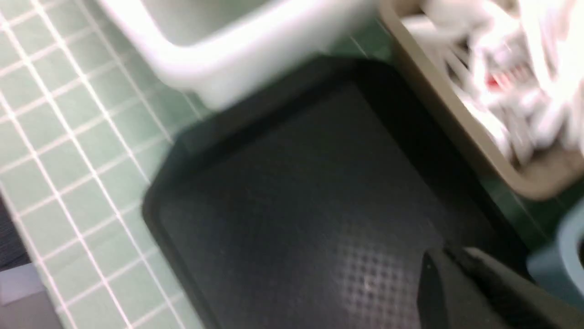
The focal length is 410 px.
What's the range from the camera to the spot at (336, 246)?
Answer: 0.410 m.
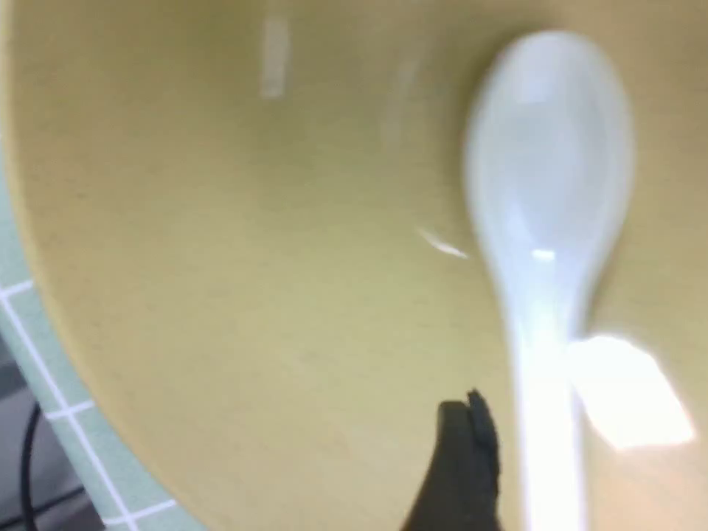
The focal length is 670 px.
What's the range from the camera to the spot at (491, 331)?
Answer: 0.192 m.
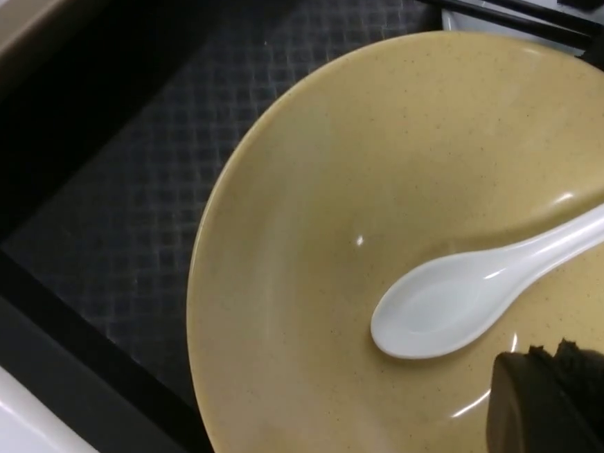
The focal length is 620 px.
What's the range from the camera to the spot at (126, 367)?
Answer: 0.284 m.
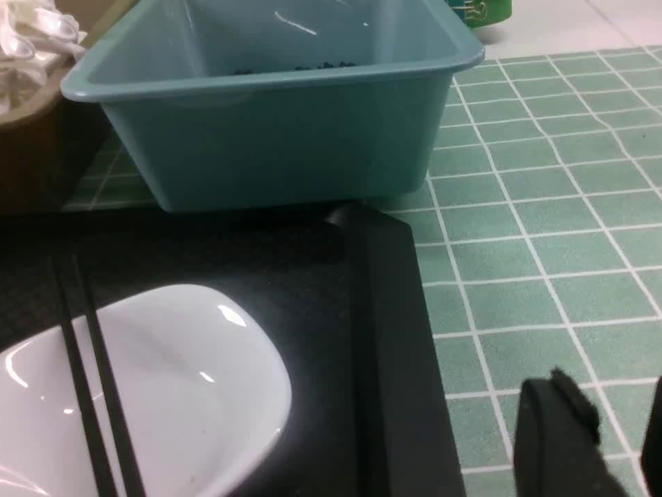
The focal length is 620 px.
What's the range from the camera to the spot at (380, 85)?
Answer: 0.334 m.
